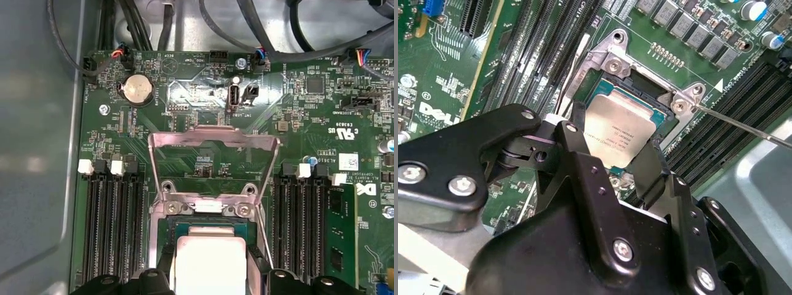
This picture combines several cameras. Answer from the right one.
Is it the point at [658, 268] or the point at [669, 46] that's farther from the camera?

point at [669, 46]

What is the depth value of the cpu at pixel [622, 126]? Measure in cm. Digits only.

14.5

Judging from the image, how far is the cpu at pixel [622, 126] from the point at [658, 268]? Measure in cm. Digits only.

8.9

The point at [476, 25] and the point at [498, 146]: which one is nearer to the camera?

point at [498, 146]

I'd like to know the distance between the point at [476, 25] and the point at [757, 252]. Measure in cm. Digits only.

15.8

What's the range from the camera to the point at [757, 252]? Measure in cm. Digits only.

9.4

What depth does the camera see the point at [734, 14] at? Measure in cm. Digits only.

12.1

